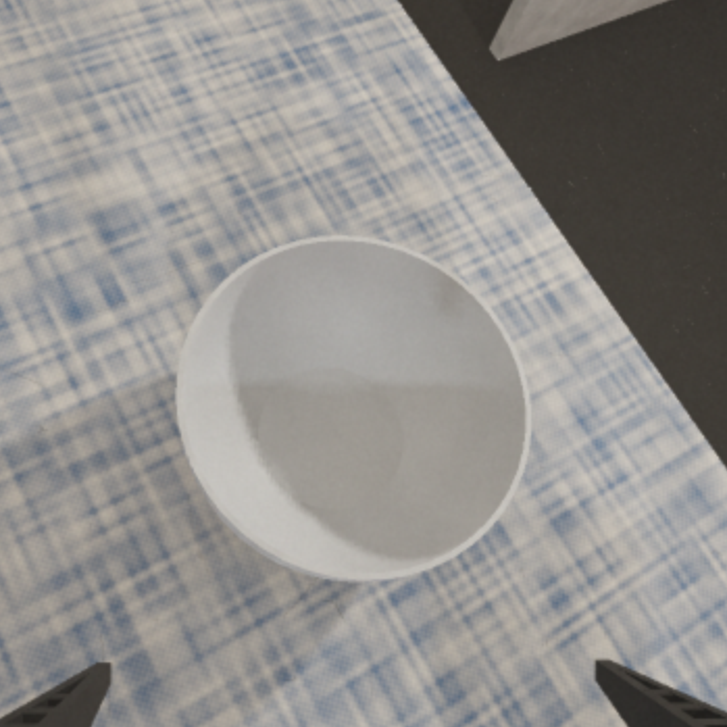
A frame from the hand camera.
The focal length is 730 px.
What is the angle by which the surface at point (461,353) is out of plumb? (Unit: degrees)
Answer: 23°
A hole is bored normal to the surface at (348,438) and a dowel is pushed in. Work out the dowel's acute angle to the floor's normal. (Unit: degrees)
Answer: 0°
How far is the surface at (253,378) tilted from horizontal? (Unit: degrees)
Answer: 37°
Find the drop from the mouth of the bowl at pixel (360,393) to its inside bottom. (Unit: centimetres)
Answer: 4.9 cm
